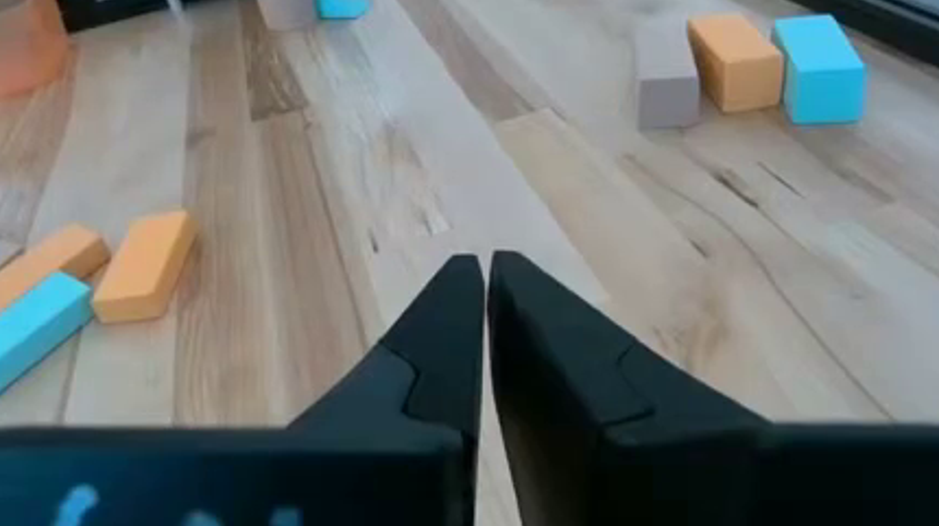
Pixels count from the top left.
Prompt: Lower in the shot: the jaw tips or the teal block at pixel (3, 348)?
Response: The teal block at pixel (3, 348)

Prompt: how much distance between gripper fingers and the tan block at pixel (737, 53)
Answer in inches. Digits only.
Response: 11.9

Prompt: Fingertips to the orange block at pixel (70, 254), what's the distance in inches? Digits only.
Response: 11.8

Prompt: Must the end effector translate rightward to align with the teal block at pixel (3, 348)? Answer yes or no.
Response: No

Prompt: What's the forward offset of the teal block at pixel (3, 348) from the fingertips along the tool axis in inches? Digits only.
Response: 6.1

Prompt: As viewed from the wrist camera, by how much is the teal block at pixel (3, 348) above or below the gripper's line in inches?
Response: 4.8 down

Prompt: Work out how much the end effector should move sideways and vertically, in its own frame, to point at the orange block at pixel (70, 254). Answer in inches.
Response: 7.1 left / 4.2 down

